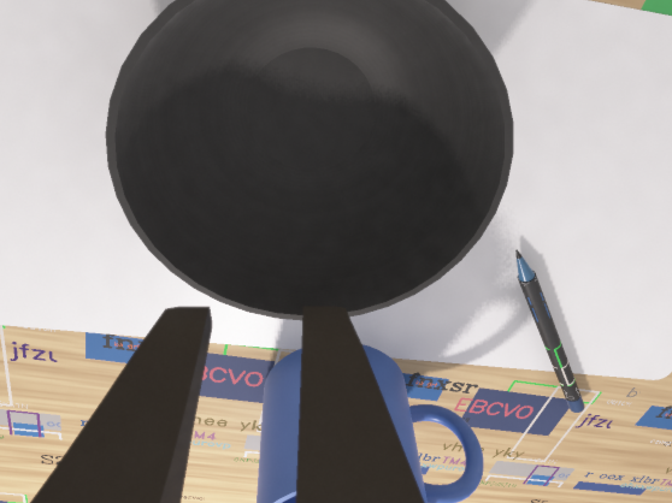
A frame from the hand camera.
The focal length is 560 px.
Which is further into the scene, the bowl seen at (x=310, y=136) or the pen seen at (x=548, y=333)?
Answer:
The pen
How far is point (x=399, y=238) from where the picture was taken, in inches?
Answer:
~9.9 inches
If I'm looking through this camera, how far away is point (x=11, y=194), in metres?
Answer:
~0.265 metres
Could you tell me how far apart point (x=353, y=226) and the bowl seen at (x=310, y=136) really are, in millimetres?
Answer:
~45 millimetres
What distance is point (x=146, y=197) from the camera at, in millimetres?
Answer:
~215 millimetres
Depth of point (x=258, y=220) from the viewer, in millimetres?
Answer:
~257 millimetres
